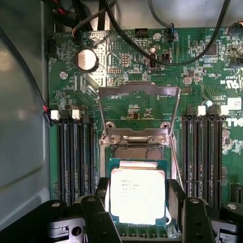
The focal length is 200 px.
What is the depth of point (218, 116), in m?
0.183
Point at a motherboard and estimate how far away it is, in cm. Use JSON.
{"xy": [205, 65], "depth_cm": 19.5}
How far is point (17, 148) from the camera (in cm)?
15.5
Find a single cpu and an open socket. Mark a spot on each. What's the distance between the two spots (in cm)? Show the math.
Single cpu: pixel (138, 195), depth: about 14.1 cm
Open socket: pixel (138, 151), depth: about 19.5 cm
Difference in the image plane: about 2.4 cm
Depth difference = 19.5 - 14.1 = 5.4 cm
Straight-line distance = sqrt(difference in the image plane^2 + depth difference^2) = sqrt(2.4^2 + 5.4^2) = 5.9 cm
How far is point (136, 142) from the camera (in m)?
0.195
